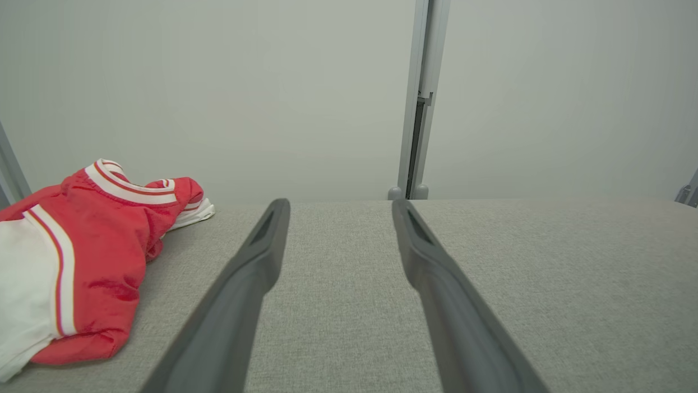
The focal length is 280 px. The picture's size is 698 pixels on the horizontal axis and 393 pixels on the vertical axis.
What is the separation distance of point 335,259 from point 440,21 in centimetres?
61.3

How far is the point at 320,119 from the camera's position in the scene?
2.241 ft

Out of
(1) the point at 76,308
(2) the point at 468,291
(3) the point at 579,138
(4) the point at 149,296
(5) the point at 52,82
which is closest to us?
(2) the point at 468,291

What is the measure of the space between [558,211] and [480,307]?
48.1 centimetres

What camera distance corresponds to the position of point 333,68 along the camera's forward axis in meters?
0.633

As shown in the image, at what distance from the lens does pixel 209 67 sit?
604mm

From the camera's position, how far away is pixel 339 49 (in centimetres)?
61.7

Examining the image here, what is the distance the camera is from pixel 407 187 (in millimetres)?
827

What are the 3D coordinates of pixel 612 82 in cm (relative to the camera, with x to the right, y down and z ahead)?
(71.1, -30.9, 70.1)

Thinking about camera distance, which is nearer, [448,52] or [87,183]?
[87,183]

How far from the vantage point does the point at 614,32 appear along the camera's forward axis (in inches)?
25.35

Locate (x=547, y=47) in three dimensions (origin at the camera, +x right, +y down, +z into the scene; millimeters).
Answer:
(495, -372, 656)

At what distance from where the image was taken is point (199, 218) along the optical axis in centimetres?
40.1

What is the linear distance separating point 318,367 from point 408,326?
0.267ft

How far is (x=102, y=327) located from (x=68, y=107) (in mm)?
670

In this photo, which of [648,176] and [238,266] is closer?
[238,266]

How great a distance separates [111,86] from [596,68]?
3.911 feet

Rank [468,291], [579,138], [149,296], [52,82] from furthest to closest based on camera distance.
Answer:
[579,138] > [52,82] > [149,296] > [468,291]

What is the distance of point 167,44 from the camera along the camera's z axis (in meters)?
0.573

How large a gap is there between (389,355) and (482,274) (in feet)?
0.455

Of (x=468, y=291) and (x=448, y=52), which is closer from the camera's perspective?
(x=468, y=291)

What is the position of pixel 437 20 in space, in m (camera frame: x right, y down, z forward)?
(0.205, -0.409, 0.618)

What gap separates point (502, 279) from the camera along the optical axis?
0.933 feet
